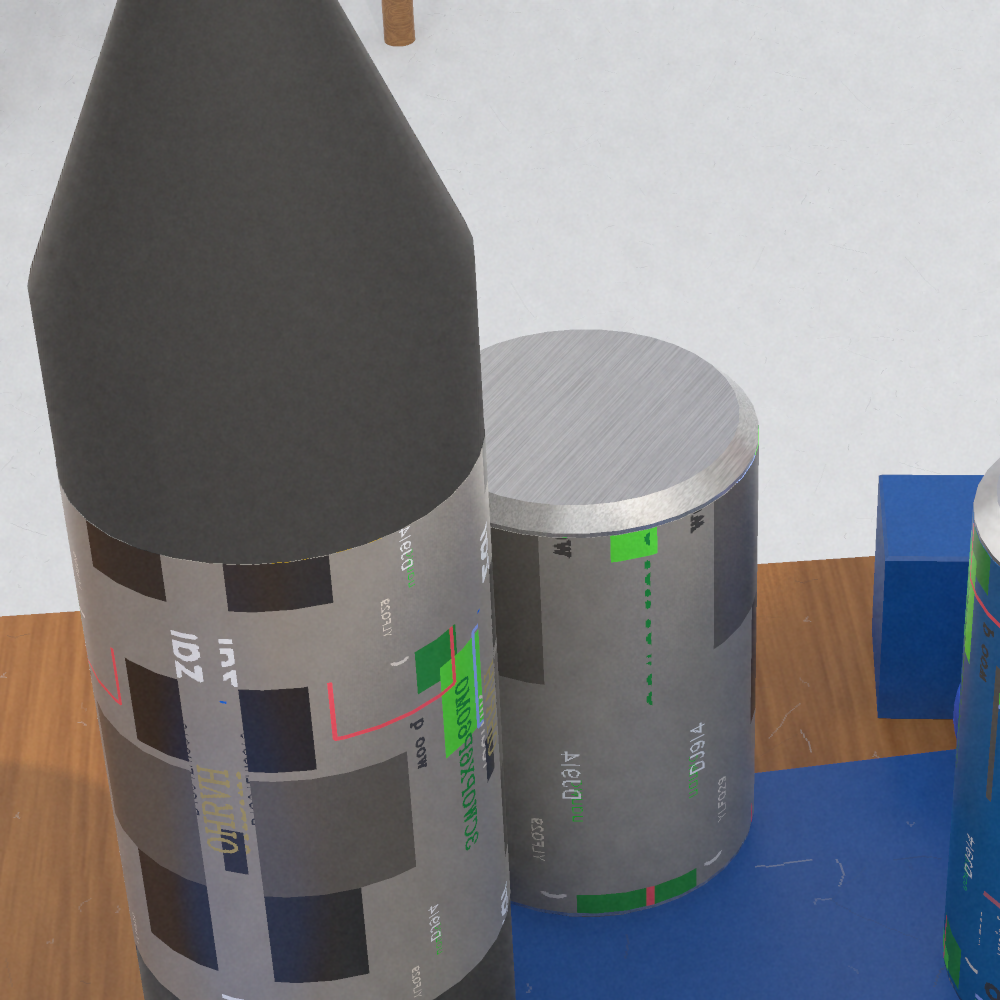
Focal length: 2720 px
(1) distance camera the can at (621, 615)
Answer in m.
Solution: 0.543 meters
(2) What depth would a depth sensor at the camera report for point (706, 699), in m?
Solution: 0.566 meters
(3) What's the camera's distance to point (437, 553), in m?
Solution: 0.468 meters
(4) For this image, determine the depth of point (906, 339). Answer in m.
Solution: 1.993 meters
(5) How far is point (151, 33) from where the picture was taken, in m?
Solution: 0.424 meters
